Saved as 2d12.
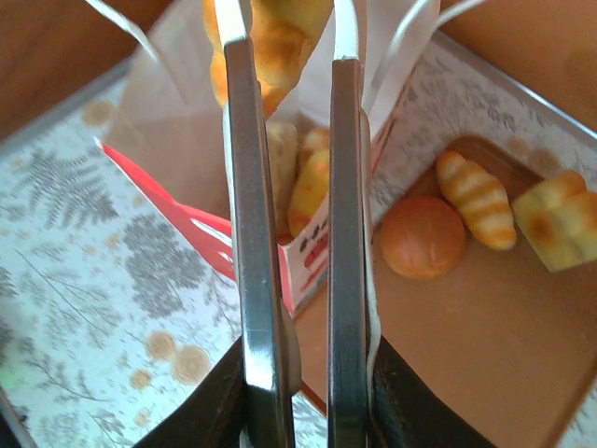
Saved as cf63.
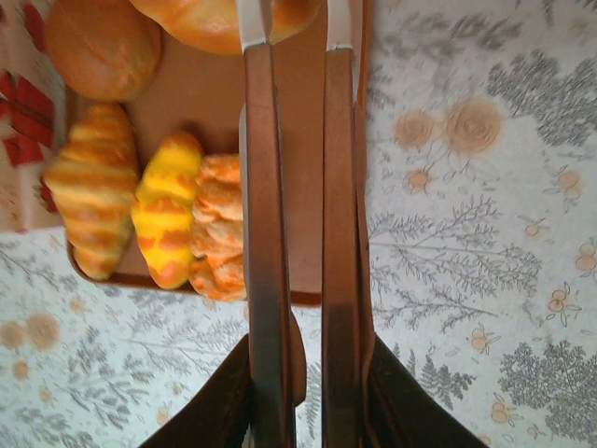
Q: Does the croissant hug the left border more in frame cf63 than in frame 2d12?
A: yes
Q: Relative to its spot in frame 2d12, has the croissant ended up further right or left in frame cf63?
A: left
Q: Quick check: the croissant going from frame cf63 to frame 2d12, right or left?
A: right
